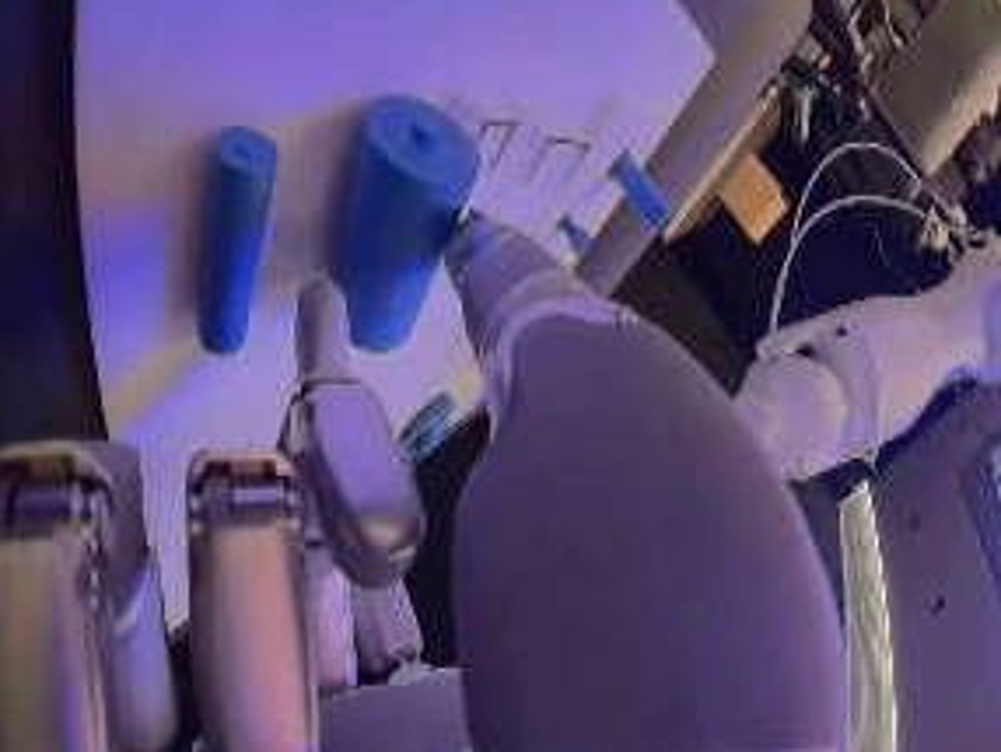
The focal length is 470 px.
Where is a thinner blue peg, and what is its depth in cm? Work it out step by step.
Location: (236, 236)
Endpoints: (223, 356), (247, 126)
Apparent span = sqrt((247 - 223)^2 + (356 - 126)^2) = 231 px
True span ≈ 4.9 cm
Depth = focal length * true span / apparent span = 470 * 4.9 / 231 = 10.0 cm
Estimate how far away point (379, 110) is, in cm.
11.6
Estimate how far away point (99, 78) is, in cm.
6.5
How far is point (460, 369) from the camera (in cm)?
37.5
